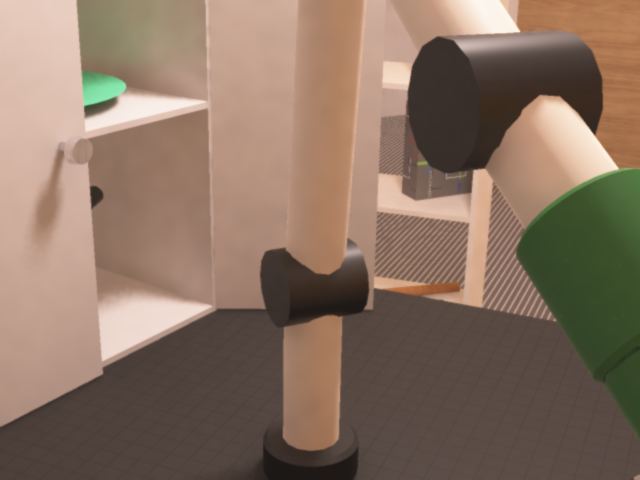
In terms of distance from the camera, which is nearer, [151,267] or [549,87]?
[549,87]

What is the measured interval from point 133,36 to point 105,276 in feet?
1.030

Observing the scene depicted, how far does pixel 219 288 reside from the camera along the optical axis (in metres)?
1.113

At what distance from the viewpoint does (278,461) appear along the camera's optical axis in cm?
78.1

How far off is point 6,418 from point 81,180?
0.767 ft

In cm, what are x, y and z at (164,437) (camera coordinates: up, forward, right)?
(-18.3, 86.3, -14.4)

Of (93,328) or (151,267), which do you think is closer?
(93,328)

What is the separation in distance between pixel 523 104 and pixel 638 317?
111 mm

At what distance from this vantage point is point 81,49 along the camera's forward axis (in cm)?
112.6

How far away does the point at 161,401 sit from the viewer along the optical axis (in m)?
0.924

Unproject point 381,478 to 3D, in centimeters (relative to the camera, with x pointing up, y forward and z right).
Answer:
(-20.7, 81.0, 5.3)

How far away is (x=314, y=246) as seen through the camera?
2.352ft

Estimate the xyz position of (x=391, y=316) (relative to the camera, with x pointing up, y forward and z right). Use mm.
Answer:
(-92, 1118, 86)

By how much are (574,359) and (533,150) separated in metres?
0.663

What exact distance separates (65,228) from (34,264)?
0.046 m

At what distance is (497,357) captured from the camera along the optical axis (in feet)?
3.361

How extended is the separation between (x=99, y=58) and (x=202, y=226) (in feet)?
0.780

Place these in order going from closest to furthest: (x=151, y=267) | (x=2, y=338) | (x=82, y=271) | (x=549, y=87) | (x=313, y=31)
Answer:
(x=549, y=87), (x=313, y=31), (x=2, y=338), (x=82, y=271), (x=151, y=267)

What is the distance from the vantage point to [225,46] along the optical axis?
1.013 meters

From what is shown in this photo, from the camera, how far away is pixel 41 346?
890mm

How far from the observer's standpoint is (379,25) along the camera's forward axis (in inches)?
39.74

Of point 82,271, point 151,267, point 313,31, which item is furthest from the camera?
point 151,267

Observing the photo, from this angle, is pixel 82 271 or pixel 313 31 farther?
pixel 82 271
